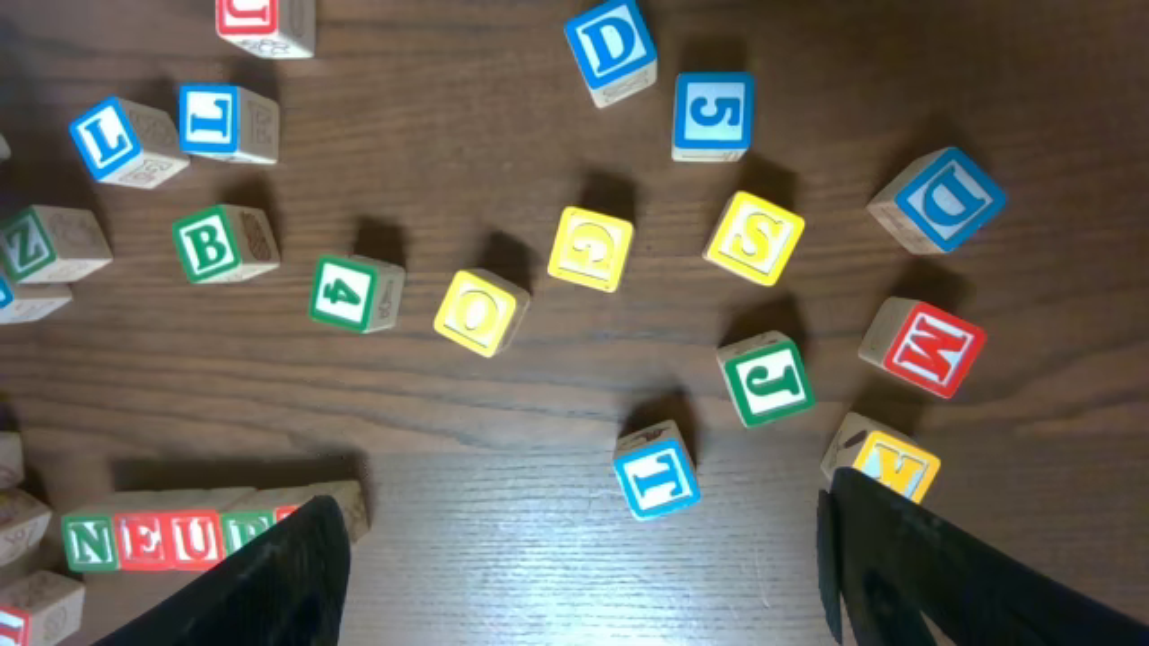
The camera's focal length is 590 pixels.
- For a two-finger grasp, how wide is the yellow cube at x=593, y=239?
(A) 3.2 centimeters
(B) 4.4 centimeters
- (A) 3.2 centimeters
- How far away does the blue-lettered cube at x=607, y=36 sit from the point where this was shot?
(A) 12.3 centimeters
(B) 23.4 centimeters
- (B) 23.4 centimeters
- What distance separates the yellow cube at x=593, y=239 from the camera?
(A) 11.7 centimeters
(B) 24.3 centimeters
- (B) 24.3 centimeters
